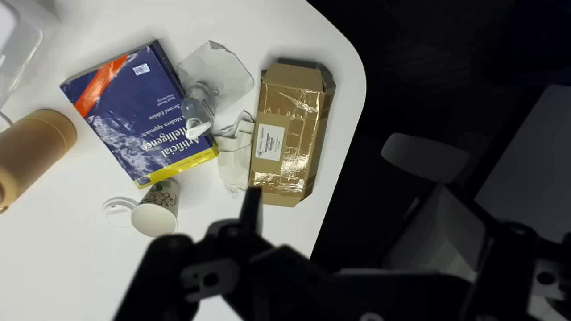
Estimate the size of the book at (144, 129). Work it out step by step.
Actual size ≈ 24.4 cm
Edge pixels: (107, 61), (171, 176)
Apparent size = sqrt((171 - 107)^2 + (176 - 61)^2) = 132 px
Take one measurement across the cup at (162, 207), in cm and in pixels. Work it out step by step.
Actual size ≈ 7.9 cm
Edge pixels: (137, 205), (177, 209)
Apparent size = sqrt((177 - 137)^2 + (209 - 205)^2) = 40 px
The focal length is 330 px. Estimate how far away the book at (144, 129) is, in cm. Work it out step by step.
Distance from the camera = focal length * actual size / apparent size = 330 * 24.4 / 132 = 61.0 cm
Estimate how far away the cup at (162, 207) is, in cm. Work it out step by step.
Distance from the camera = focal length * actual size / apparent size = 330 * 7.9 / 40 = 65.2 cm
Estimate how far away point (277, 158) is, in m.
0.684
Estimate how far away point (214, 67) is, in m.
0.641
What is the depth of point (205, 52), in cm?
62.6
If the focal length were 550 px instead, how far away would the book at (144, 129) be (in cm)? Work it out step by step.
Distance from the camera = focal length * actual size / apparent size = 550 * 24.4 / 132 = 101.7 cm
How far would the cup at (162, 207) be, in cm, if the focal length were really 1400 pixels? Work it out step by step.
Distance from the camera = focal length * actual size / apparent size = 1400 * 7.9 / 40 = 276.5 cm
